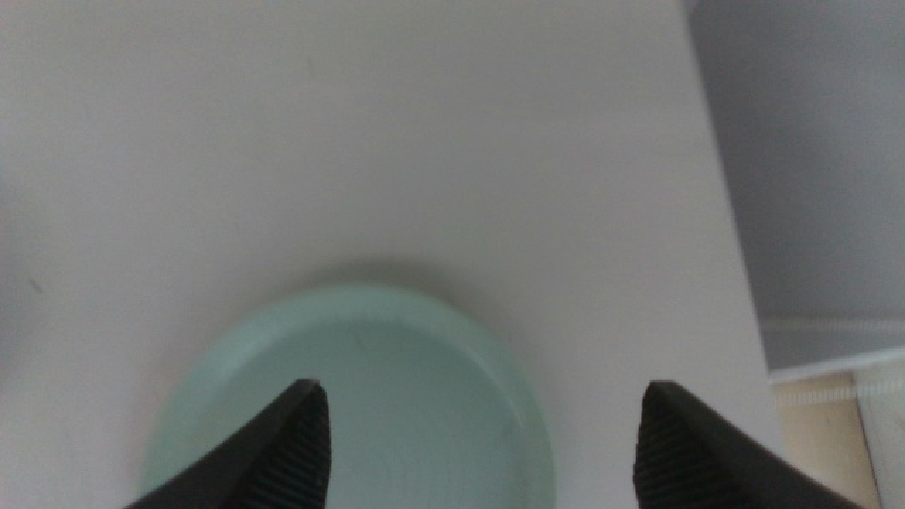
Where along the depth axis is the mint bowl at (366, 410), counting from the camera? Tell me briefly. The depth at the mint bowl at (366, 410) is 30.7 centimetres.
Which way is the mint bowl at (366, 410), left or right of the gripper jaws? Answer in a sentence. To reach the mint bowl at (366, 410), the hand has to go left.
